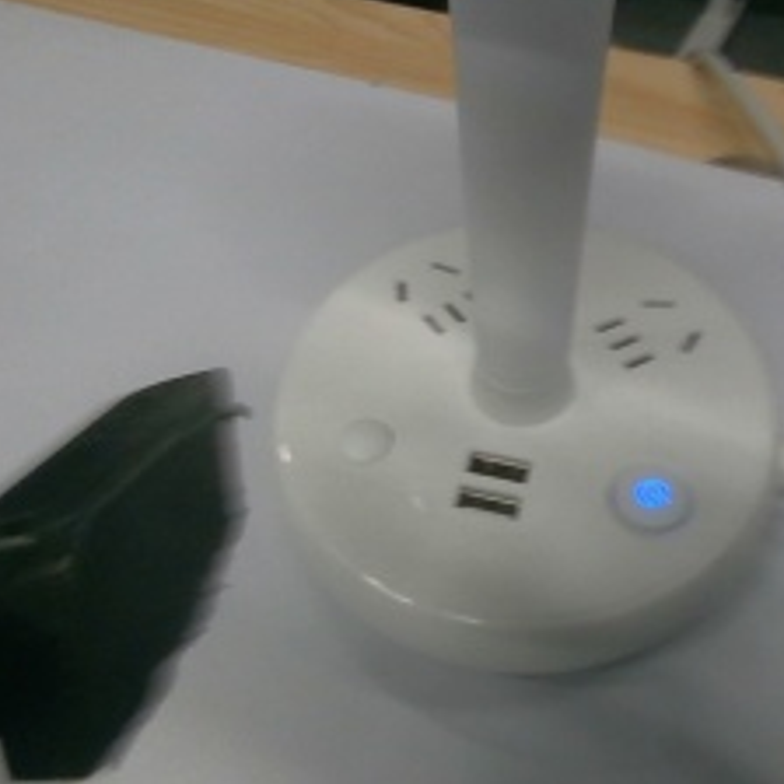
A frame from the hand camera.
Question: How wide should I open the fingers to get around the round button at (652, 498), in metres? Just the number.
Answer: 0.016

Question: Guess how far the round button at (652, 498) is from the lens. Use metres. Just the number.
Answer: 0.157

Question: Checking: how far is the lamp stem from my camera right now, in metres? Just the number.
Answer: 0.103

